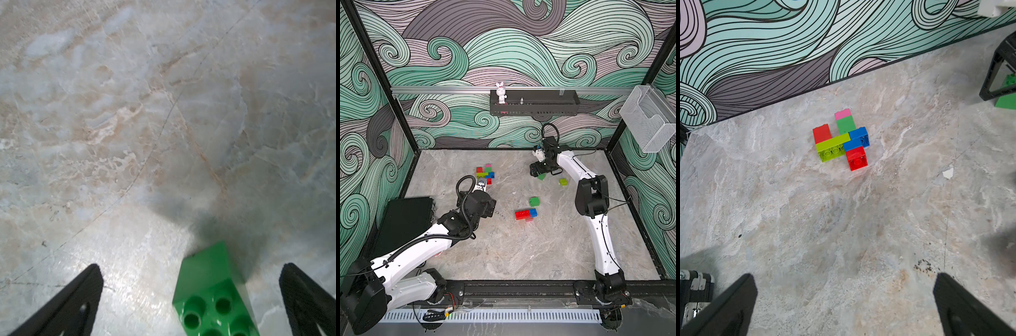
For the next grasp on the dark green brick @ (210, 280), shift left or shift right? -> right
